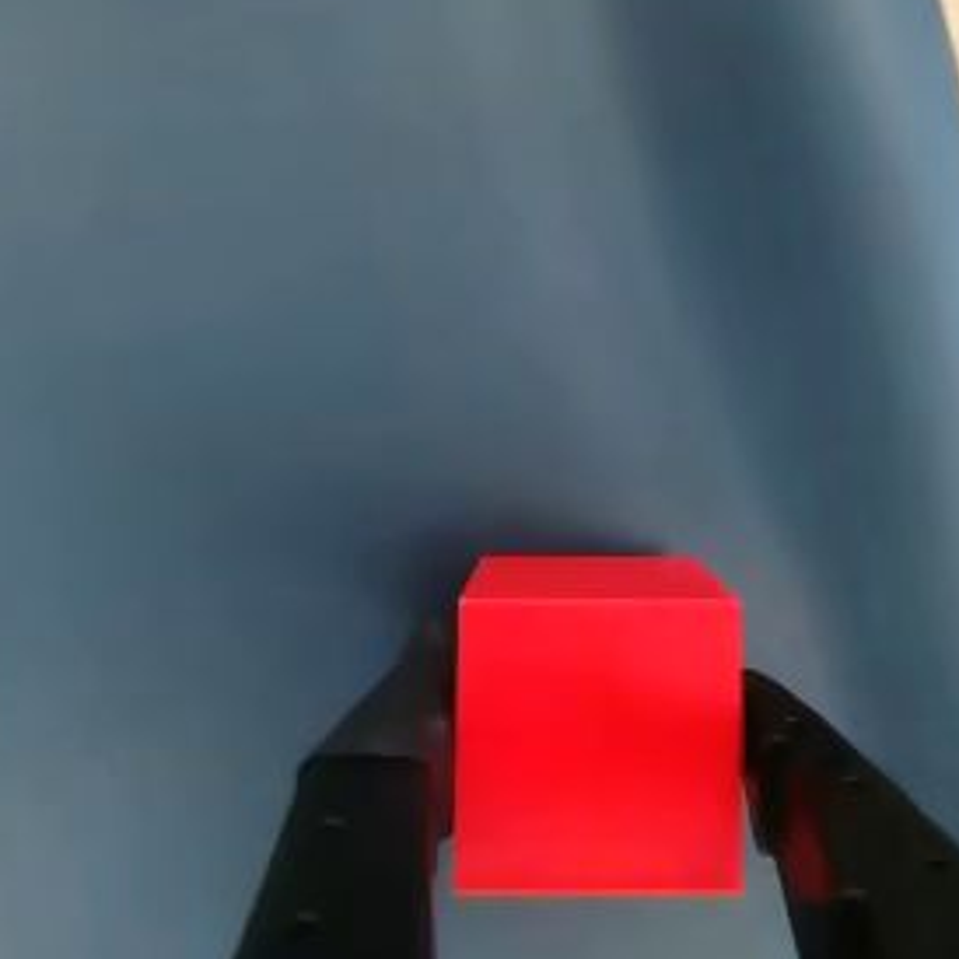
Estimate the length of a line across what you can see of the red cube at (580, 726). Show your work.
Actual size ~ 3.8 cm
Endpoints: (456, 726), (740, 726)
Size in the image = 740 - 456 = 284 px
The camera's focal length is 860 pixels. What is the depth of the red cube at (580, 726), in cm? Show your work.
Depth = focal length * actual size / size in the image = 860 * 3.8 / 284 = 11.5 cm
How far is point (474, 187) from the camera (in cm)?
15.9
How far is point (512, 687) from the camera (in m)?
0.117
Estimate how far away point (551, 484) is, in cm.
15.8
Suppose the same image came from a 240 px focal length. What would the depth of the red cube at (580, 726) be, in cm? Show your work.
Depth = focal length * actual size / size in the image = 240 * 3.8 / 284 = 3.2 cm
